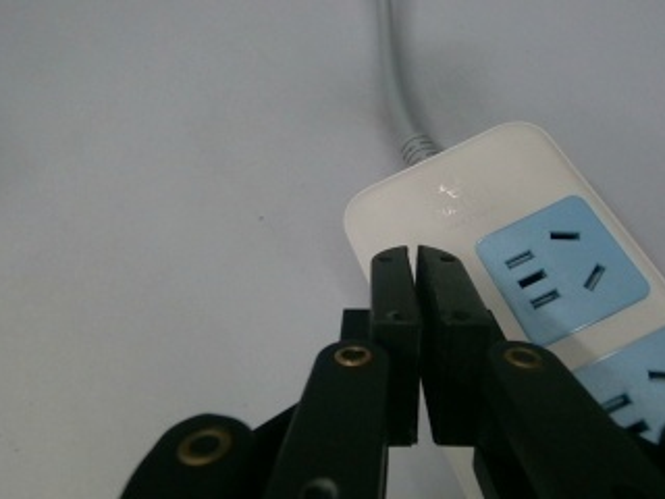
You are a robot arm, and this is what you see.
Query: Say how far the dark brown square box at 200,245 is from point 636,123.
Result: Not in the image.
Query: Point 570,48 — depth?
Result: 17.5 centimetres.
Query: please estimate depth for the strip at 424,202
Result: 13.5 centimetres.
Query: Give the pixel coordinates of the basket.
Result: Not in this picture.
